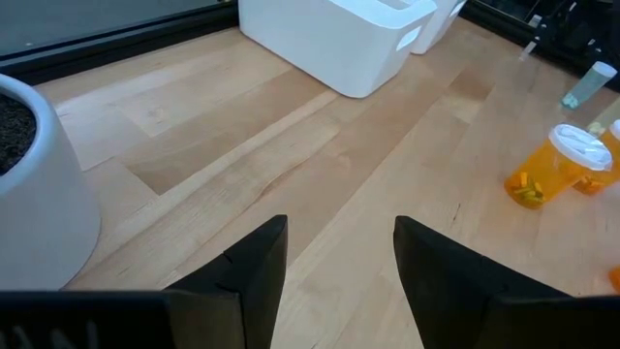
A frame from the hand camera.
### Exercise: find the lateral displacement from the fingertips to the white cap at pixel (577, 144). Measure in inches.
Right by 8 in

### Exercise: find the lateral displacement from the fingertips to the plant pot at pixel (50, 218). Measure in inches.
Left by 5 in

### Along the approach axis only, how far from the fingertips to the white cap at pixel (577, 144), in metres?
0.14 m

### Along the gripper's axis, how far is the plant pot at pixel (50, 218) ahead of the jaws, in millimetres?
19 mm

